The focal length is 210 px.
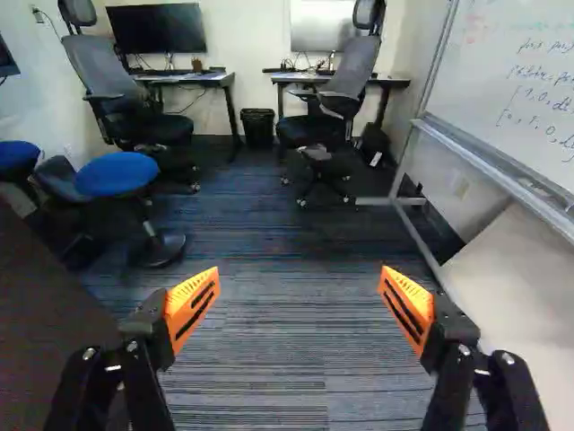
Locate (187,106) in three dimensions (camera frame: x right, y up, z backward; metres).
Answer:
(-1.226, 1.351, -2.439)

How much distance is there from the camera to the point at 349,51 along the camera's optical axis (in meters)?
1.41

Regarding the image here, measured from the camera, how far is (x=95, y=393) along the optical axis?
0.309 ft

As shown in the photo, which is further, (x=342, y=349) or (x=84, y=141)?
(x=84, y=141)

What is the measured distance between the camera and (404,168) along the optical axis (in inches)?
56.71

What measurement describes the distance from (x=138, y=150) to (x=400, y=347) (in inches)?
77.12

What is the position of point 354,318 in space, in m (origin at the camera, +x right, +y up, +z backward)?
(0.291, -0.456, -1.036)

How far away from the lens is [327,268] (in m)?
1.26

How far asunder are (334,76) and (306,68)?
908 millimetres

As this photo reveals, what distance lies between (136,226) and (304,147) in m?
1.30

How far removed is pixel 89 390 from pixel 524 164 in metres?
1.03

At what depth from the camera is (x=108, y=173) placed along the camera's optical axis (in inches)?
36.59

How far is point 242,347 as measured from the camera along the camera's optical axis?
93.2cm

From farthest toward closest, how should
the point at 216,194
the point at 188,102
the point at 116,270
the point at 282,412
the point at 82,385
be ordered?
the point at 188,102, the point at 216,194, the point at 116,270, the point at 282,412, the point at 82,385

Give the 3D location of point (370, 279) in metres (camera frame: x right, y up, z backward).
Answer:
(0.427, -0.311, -1.198)

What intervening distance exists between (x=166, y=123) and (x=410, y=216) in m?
1.96

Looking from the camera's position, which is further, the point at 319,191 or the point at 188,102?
the point at 188,102

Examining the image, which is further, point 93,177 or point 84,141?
point 84,141

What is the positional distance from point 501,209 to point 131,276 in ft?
6.36

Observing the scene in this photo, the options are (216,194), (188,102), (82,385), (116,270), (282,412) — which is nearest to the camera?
(82,385)

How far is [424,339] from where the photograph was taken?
119mm

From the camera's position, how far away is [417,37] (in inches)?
68.60

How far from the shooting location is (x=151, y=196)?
1.77m
